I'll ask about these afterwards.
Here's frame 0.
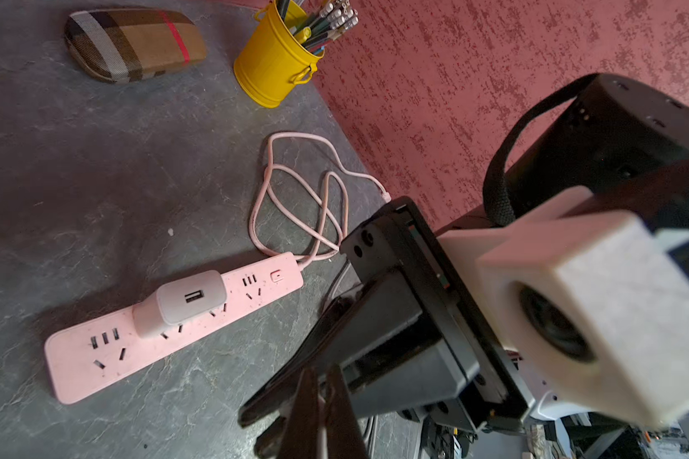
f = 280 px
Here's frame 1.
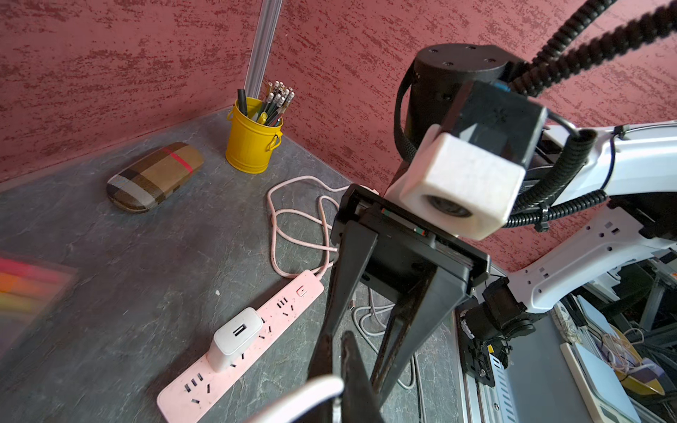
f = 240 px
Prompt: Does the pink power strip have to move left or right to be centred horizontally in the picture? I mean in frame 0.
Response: Right.

